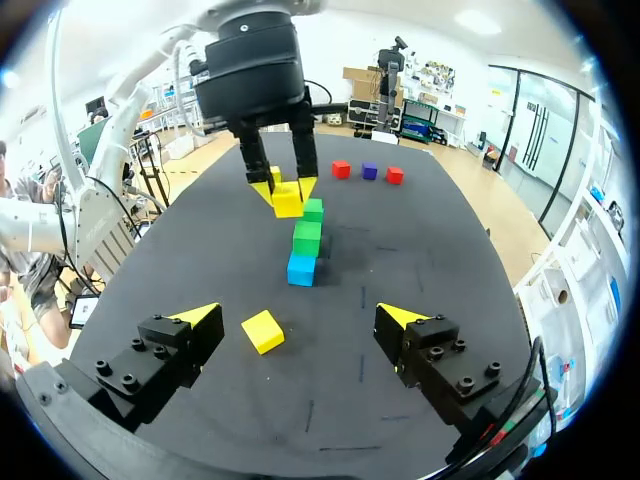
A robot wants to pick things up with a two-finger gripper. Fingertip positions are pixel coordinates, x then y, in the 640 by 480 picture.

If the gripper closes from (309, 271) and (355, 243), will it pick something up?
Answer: No

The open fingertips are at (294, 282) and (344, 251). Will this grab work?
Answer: No

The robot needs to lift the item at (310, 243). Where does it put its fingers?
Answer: [[283, 251], [326, 258]]

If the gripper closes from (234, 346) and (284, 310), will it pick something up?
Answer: Yes

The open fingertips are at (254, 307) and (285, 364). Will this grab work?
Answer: Yes

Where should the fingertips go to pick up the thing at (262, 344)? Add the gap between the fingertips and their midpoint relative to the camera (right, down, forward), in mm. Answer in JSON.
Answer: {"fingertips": [[244, 348], [286, 324]], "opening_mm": 52, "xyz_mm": [-42, 108, 197]}

